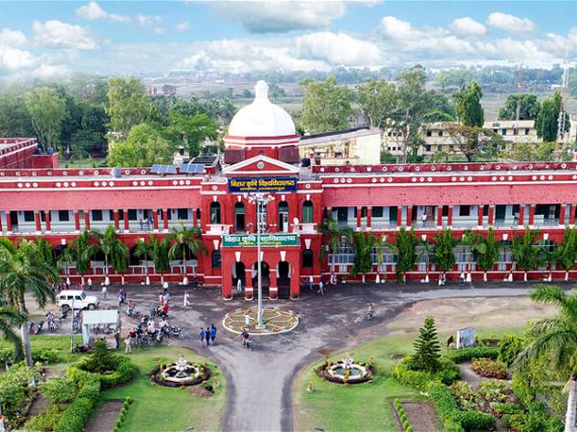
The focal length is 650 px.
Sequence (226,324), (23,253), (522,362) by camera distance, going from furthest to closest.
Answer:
(226,324), (23,253), (522,362)

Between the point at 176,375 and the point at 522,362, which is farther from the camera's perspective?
the point at 176,375

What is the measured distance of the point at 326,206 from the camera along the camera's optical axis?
46.2 metres

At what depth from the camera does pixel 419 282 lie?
47.6 meters

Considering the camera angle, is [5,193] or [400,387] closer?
[400,387]

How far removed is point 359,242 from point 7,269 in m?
24.7

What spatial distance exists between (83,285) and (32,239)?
4902mm

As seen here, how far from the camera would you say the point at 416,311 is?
42054 mm

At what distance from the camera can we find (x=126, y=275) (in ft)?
154

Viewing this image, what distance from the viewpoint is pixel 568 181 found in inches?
1874

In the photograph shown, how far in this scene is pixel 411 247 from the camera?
4624 centimetres

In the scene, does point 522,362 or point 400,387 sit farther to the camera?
point 400,387

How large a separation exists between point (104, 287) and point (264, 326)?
13866mm

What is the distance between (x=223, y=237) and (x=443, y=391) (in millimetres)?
18875

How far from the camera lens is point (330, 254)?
4709cm

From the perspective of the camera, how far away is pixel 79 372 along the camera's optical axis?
99.3 feet

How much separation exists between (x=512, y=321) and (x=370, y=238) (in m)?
10.7

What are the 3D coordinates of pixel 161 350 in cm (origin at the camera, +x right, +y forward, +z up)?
(-700, 3545, -738)

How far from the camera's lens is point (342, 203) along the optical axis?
46.1m

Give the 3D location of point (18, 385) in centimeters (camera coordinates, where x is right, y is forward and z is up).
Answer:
(-1183, 2799, -747)

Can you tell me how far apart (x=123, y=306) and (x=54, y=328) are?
17.9ft

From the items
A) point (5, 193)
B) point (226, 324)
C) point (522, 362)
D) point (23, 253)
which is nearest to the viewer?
point (522, 362)

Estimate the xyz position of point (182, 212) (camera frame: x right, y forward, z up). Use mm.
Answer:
(-7763, 47139, 231)
